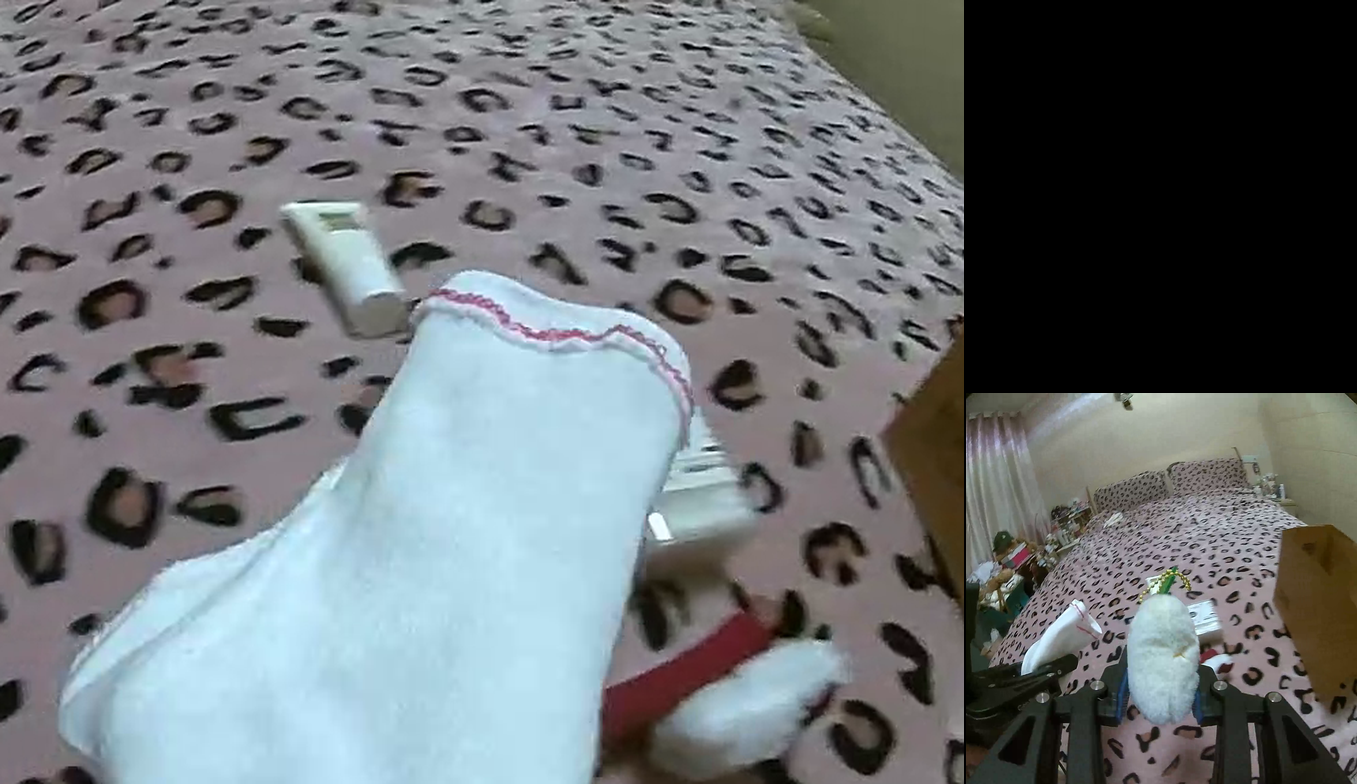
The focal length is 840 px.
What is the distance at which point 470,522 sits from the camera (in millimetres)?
92

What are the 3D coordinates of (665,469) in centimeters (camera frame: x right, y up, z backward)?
(2.4, -0.9, -10.5)

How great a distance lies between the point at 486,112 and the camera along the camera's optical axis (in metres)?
0.593

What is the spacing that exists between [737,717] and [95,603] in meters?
0.230

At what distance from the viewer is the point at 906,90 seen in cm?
150.3

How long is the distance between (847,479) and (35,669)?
37.7 centimetres

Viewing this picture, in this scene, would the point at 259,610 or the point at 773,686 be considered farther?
the point at 773,686

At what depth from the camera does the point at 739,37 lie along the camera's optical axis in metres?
0.935

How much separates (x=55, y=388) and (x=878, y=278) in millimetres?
505

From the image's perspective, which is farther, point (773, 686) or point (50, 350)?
point (50, 350)

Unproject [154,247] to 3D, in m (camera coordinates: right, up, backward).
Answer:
(-0.171, 0.081, -0.420)

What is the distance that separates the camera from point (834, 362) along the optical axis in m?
0.449

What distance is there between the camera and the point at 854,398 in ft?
1.422

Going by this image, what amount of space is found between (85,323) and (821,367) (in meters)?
0.386

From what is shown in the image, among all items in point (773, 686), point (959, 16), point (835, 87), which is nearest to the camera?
point (773, 686)

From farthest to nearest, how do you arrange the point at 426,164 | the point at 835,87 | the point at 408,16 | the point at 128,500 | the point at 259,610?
the point at 835,87
the point at 408,16
the point at 426,164
the point at 128,500
the point at 259,610

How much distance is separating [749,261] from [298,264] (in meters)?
0.273

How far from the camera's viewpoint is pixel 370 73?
24.07 inches

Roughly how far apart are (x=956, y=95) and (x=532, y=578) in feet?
5.575

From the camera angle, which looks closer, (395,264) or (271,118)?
(395,264)

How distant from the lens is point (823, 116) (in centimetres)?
78.6

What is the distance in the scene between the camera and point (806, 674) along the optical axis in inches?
10.51

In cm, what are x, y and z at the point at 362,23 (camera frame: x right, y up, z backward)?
(-9.3, 33.0, -69.2)
